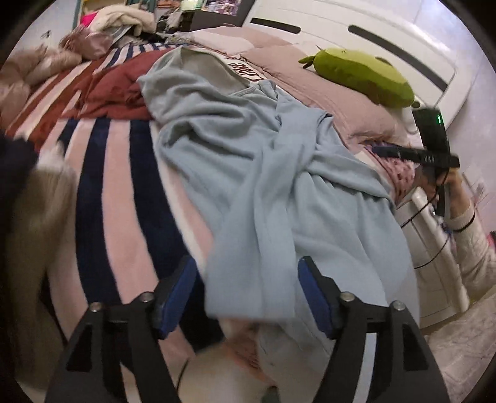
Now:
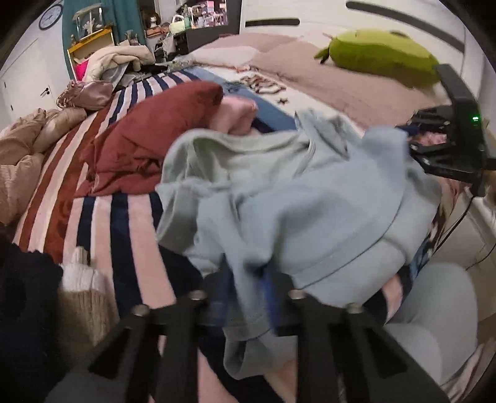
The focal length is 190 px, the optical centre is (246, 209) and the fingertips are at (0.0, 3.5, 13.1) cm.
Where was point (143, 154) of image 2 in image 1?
[137, 88]
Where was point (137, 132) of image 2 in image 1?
[137, 72]
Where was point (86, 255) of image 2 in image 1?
[62, 155]
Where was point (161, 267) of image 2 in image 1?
[128, 170]
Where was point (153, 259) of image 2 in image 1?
[122, 165]
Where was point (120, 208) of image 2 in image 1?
[101, 128]
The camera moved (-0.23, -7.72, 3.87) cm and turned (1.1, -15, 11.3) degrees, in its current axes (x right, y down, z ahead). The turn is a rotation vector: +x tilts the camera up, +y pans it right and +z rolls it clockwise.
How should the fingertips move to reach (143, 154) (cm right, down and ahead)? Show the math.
In image 1: (137, 88)
Lens distortion: too large to triangulate
Depth ≈ 22.1 cm
Right of the camera ≈ -13.8 cm
Down from the camera ≈ -7.4 cm
From the fingertips = (right, down, depth) - fingertips = (-13.8, -7.4, 22.1) - (0.0, 3.5, 13.1) = (-13.8, -10.9, 9.0) cm
Between the fingers? no
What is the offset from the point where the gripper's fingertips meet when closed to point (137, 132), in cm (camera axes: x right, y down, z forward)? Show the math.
In image 1: (137, 72)
Lens distortion: too large to triangulate
Depth ≈ 21.9 cm
Right of the camera ≈ -15.3 cm
Down from the camera ≈ -10.8 cm
From the fingertips = (right, down, depth) - fingertips = (-15.3, -10.8, 21.9) - (0.0, 3.5, 13.1) = (-15.3, -14.3, 8.8) cm
Between the fingers? no
